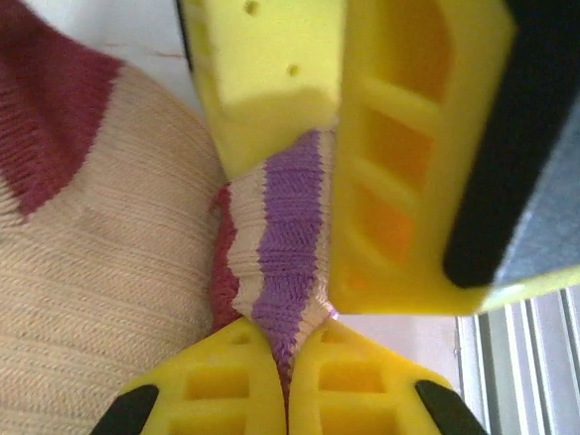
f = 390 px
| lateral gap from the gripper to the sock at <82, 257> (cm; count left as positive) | +4.5 |
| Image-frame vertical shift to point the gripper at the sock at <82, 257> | up |
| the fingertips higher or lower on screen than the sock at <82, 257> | lower |
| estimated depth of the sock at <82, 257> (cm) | 8.6 |
